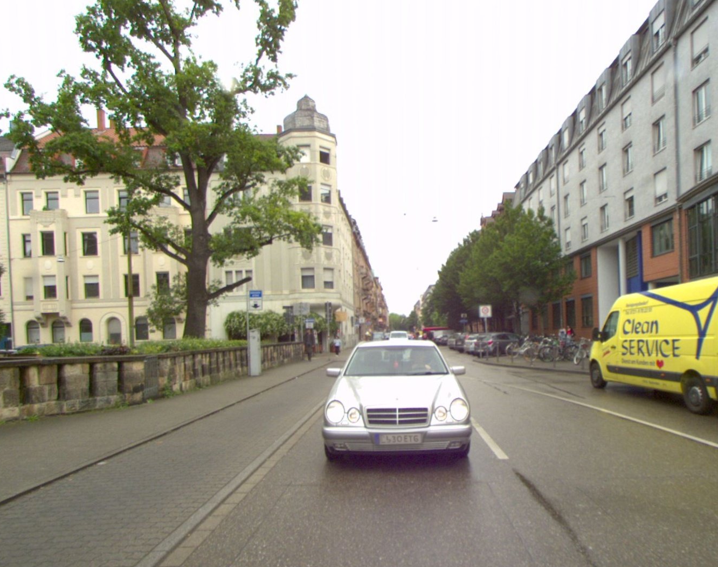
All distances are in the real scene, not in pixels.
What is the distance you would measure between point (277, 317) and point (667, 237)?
29.0m

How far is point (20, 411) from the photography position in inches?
364

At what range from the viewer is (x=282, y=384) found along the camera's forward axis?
1608cm

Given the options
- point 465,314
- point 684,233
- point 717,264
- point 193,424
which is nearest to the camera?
point 193,424

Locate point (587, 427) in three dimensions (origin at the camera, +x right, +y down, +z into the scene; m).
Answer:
(3.96, 2.47, 7.80)

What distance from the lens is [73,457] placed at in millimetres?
6875

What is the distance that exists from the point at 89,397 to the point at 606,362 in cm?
1164

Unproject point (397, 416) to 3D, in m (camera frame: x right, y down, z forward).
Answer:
(0.46, 1.47, 5.25)

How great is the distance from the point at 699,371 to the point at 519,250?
91.0ft

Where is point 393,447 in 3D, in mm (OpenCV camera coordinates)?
(405, 1750, 5044)

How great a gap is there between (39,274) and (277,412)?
41507mm

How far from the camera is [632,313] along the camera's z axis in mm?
10563

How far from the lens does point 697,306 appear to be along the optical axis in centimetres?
817

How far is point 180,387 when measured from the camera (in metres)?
13.1

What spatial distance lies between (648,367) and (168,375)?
36.5 feet

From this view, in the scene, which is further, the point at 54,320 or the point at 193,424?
the point at 54,320

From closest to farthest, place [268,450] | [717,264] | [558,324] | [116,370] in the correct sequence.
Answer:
[268,450] → [116,370] → [717,264] → [558,324]

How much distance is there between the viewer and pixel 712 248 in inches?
782

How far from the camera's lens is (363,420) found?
5217 mm

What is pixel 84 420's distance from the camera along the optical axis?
32.6 feet

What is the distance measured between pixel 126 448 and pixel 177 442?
2.40ft

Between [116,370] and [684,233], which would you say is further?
[684,233]

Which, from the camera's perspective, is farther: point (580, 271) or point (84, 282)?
point (84, 282)
